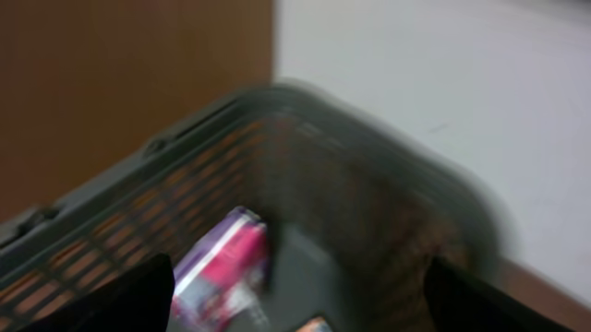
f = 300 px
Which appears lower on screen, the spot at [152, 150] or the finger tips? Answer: The finger tips.
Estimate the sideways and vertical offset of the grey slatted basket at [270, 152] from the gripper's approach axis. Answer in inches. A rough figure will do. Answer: Left by 1in / down by 3in.
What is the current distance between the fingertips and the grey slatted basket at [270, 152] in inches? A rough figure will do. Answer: Around 12in.
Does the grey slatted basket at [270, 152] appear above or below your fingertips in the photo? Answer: Above.
